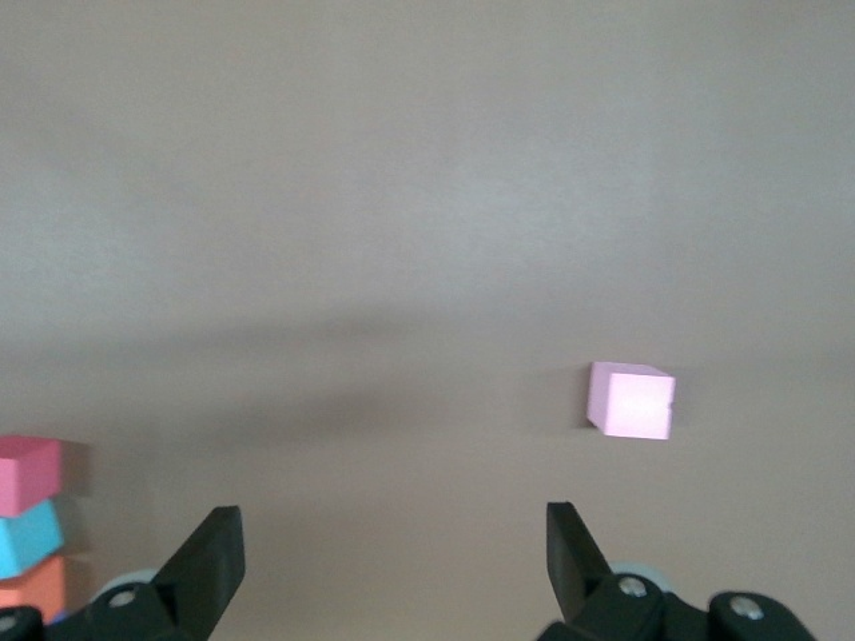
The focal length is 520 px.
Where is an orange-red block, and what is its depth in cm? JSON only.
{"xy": [40, 588], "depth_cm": 55.1}
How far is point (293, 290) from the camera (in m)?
0.537
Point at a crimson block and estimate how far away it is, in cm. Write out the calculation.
Pixel: (31, 468)
Endpoints: (30, 437), (30, 506)
Apparent size = 506 - 437 = 69 px
Physical size ≈ 7.1 cm
Depth = focal length * physical size / apparent size = 520 * 7.1 / 69 = 53.5 cm
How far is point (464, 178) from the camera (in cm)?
52.3
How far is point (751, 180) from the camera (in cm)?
52.2
